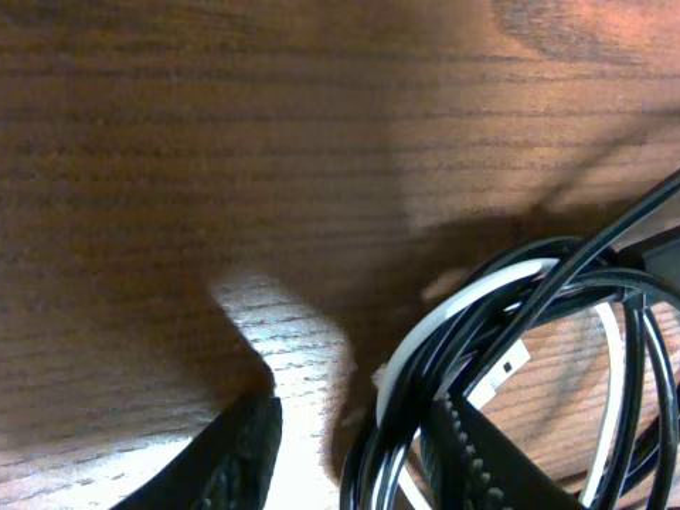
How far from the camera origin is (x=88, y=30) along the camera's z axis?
0.210ft

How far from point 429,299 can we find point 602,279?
3.7 centimetres

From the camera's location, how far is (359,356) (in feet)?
0.330

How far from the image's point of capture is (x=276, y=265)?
0.283 feet

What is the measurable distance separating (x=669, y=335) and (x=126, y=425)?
0.153 m

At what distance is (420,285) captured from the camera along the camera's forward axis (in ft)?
0.327

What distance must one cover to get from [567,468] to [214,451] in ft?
0.418

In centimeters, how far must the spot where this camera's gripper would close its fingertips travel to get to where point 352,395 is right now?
0.9

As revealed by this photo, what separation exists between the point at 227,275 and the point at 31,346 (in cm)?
3.3

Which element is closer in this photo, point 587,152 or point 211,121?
point 211,121

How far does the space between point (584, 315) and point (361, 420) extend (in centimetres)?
6.7

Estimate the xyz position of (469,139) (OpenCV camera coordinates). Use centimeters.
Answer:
(2.6, -2.3, 9.1)

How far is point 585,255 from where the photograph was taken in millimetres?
94

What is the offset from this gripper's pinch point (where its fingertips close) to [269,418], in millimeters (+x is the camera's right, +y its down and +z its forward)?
(-15, -2, -5)

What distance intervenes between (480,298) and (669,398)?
0.078 metres

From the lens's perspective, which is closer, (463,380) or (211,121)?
(211,121)

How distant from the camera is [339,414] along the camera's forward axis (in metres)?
0.104

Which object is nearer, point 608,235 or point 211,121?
point 211,121

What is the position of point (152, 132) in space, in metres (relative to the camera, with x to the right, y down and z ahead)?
(-0.029, -0.019, 0.071)

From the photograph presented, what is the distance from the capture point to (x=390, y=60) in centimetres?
8.0

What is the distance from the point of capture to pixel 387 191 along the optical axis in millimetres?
89

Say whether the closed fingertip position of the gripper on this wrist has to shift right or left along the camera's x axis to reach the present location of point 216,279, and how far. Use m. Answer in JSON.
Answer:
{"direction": "left", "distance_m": 0.023}

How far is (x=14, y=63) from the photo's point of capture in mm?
63

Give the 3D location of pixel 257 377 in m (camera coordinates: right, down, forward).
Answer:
(-0.017, 0.025, 0.093)

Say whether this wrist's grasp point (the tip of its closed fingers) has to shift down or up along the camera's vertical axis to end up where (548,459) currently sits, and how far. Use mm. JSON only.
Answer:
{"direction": "down", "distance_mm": 30}
